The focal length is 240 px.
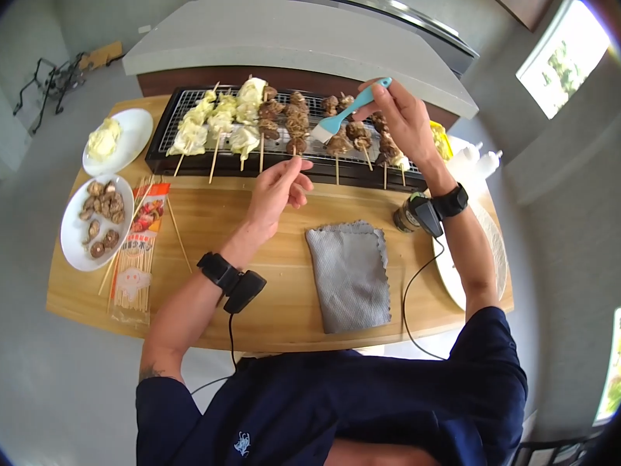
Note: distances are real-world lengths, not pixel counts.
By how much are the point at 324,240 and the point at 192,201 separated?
259mm

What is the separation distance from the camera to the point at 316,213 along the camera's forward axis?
454 mm

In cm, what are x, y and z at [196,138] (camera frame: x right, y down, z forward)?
(-20.8, -17.6, 38.1)

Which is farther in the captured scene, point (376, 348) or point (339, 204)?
point (376, 348)

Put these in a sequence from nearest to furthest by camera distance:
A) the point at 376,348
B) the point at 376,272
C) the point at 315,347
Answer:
the point at 315,347 < the point at 376,272 < the point at 376,348

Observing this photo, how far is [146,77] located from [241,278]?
2.282 feet

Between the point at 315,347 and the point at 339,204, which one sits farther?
the point at 339,204

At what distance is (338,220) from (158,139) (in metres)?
0.395

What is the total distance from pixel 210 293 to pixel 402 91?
378 millimetres

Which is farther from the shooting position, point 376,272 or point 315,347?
point 376,272

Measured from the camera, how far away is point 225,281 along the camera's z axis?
12.62 inches

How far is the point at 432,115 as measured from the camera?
70.3 cm

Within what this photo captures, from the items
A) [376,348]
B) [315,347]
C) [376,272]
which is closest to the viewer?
[315,347]

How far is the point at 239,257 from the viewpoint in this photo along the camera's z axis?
33.0cm

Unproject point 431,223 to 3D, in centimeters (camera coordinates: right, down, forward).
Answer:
(18.6, -1.4, 33.2)

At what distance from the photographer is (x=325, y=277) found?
1.330 feet

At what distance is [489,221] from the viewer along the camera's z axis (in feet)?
1.799

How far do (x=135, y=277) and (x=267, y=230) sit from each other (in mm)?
248

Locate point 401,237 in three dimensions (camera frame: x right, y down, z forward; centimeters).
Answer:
(18.9, 1.0, 47.4)

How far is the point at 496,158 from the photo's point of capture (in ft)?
1.470

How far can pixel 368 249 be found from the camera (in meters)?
0.447

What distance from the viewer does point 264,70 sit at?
1.777ft

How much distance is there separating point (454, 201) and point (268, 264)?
0.316 m
